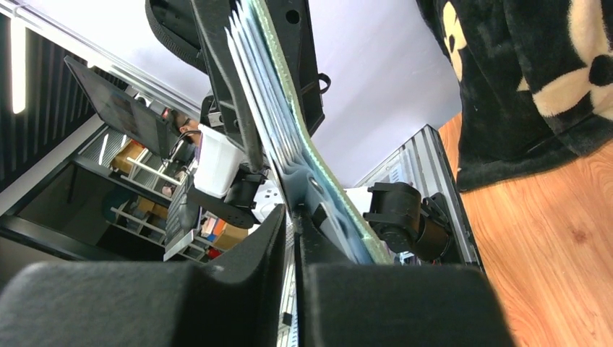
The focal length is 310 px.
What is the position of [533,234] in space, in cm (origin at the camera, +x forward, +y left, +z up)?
(38.8, -29.0, -7.9)

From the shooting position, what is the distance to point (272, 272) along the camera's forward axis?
8.1 centimetres

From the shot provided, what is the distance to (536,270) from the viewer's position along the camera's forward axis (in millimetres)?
365

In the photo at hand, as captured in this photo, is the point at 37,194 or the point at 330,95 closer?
the point at 330,95

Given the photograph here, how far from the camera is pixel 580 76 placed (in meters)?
0.330

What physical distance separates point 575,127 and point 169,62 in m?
0.723

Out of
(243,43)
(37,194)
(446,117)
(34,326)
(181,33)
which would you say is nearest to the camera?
(34,326)

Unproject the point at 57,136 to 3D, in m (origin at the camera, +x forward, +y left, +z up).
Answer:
(3.827, 3.061, 0.440)

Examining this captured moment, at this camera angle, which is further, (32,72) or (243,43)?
(32,72)

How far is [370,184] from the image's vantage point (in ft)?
2.616

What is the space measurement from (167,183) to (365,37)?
4312 mm

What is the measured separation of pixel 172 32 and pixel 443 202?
18.97 inches

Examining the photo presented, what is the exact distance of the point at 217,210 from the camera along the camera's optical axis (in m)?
0.513

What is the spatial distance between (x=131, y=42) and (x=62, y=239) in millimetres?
3887

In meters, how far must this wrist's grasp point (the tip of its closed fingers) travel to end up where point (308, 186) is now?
0.054

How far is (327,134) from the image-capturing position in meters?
0.767

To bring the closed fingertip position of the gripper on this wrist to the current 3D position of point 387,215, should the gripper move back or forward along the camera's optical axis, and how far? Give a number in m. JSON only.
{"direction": "forward", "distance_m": 0.281}

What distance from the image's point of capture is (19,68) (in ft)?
9.043

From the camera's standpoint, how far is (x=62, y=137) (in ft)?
12.954

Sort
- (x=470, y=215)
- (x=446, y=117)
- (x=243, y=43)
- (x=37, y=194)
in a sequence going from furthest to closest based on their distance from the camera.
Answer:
(x=37, y=194) → (x=446, y=117) → (x=470, y=215) → (x=243, y=43)

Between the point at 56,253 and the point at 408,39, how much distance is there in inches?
166.42

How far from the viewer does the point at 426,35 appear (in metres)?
0.585

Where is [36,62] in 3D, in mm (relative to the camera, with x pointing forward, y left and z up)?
(2977, 2582, 1055)

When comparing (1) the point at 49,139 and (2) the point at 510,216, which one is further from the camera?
(1) the point at 49,139

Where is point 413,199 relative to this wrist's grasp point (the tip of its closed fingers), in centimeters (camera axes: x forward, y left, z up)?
(29.5, -16.3, -2.1)

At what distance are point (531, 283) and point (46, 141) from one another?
4.744 meters

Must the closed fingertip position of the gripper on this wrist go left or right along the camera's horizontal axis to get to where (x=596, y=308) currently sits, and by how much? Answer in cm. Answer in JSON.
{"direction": "right", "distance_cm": 29.3}
